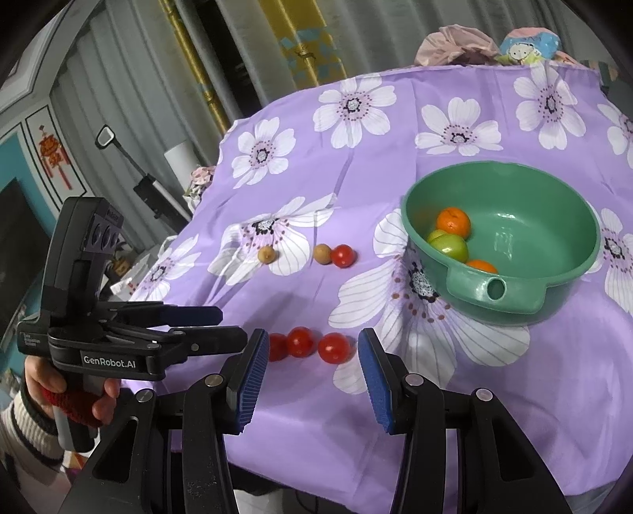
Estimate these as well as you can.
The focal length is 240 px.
true width of the tomato at (335, 348): 1 inch.
depth to the green fruit at (451, 245): 7 inches.
